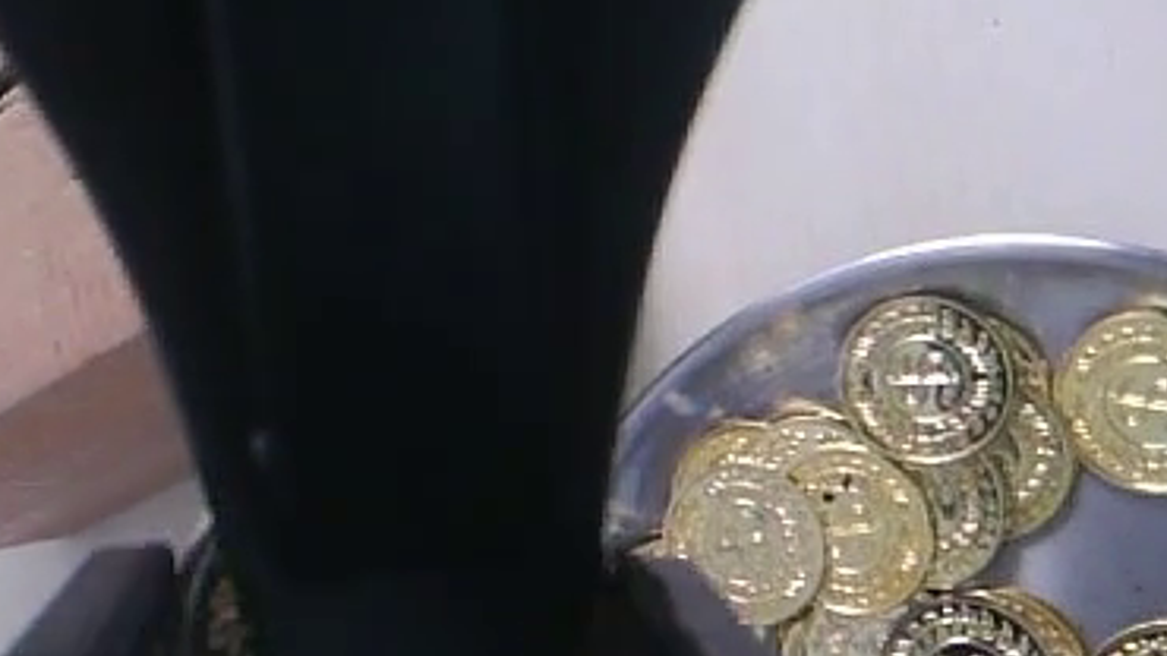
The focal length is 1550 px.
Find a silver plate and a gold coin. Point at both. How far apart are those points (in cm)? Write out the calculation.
Silver plate: at (1124, 559), depth ≈ 30.3 cm
Gold coin: at (1149, 392), depth ≈ 30.0 cm
Difference in the image plane ≈ 3.3 cm
Depth difference = 30.3 − 30.0 = 0.3 cm
Distance = √(difference in the image plane² + depth difference²) = √(3.3² + 0.3²) = 3.3 cm
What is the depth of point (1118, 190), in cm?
31.2
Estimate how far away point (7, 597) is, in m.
0.452
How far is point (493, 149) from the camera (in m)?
0.097
